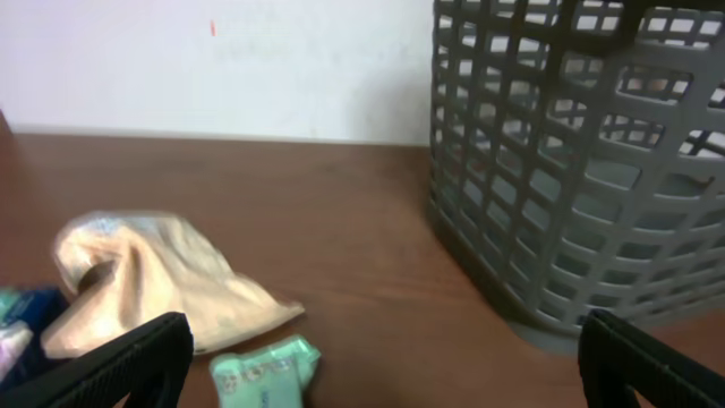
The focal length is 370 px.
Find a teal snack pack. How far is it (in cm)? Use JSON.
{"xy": [263, 377], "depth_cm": 21.2}
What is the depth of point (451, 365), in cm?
27.5
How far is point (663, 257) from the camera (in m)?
0.231
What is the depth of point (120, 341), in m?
0.075
